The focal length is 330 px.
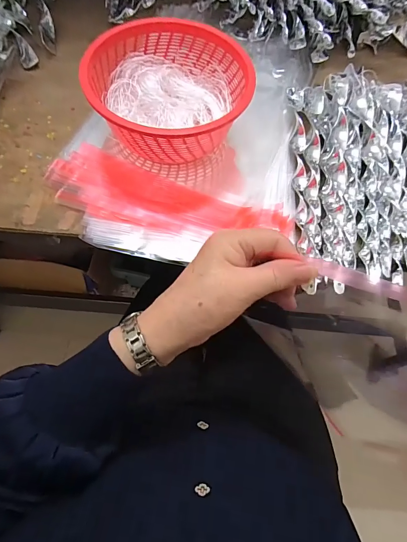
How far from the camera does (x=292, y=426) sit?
1.248 feet

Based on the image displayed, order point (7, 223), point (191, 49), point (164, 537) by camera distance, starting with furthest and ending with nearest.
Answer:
point (191, 49)
point (7, 223)
point (164, 537)

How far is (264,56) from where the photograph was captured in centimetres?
52.8

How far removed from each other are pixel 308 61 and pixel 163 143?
328 mm

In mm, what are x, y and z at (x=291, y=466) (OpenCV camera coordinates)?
(91, 203, 343)

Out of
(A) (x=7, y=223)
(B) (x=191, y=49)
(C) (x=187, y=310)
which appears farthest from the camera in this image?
(B) (x=191, y=49)

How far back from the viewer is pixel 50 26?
49.6 centimetres

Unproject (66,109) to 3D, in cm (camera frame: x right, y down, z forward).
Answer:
(-18.4, -21.7, 44.4)

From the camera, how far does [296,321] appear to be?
1.755 feet

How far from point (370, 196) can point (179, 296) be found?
0.277 metres

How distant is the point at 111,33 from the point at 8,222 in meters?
0.246

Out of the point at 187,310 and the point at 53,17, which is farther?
the point at 53,17

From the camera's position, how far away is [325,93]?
16.71 inches

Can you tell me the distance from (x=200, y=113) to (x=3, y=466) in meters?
0.400

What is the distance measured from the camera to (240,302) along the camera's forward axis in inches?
9.08

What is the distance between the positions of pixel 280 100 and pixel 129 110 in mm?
219

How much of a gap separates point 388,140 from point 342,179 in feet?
0.358

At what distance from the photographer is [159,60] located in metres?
0.423

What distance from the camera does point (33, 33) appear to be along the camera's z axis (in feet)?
1.624

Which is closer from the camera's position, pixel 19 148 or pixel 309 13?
pixel 19 148

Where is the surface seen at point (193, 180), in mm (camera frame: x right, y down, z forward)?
(-12, -115, 419)

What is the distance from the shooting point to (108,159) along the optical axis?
399 millimetres

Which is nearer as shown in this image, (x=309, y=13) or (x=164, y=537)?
(x=164, y=537)
